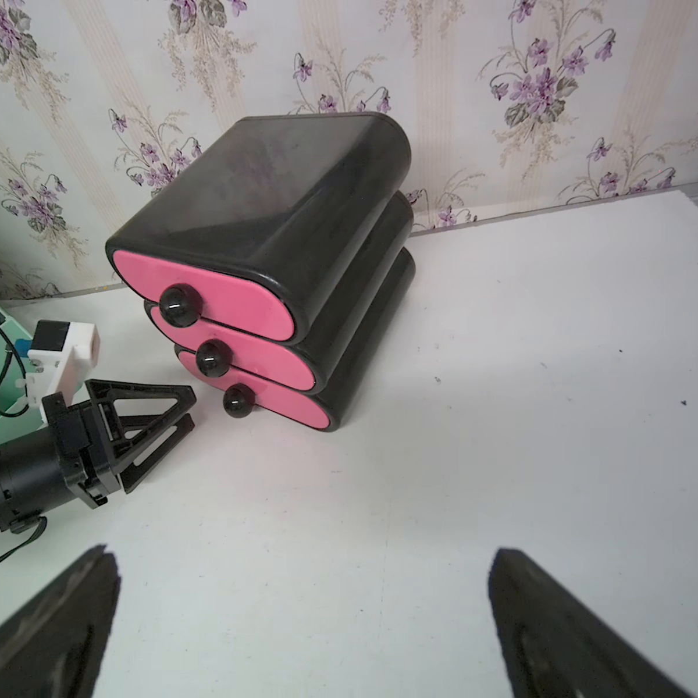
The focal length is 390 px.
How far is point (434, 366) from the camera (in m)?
0.38
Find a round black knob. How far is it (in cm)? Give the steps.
Pixel: (181, 301)
Endpoints: (165, 290), (196, 321)
Span in the image = √((196 - 165)² + (321 - 290)²) = 44 px
Real span ≈ 3.0 cm
Depth = focal length × real span / span in the image = 390 × 3.0 / 44 = 26.6 cm
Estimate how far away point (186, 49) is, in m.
0.42
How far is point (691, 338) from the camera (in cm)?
33.3
